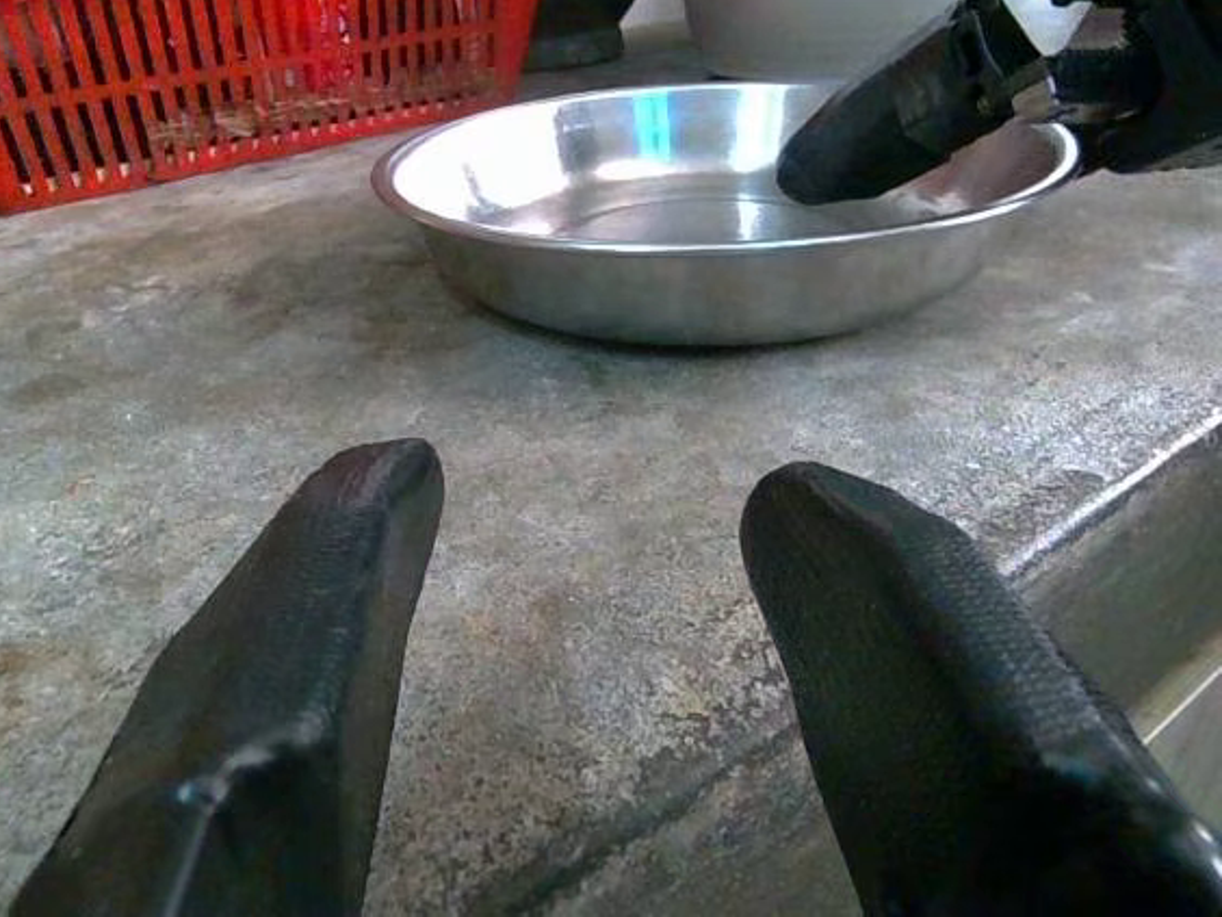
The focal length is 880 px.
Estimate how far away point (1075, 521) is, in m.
0.136
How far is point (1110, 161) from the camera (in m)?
0.191
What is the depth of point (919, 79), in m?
0.204
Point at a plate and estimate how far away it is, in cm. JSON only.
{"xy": [703, 202], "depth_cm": 27.6}
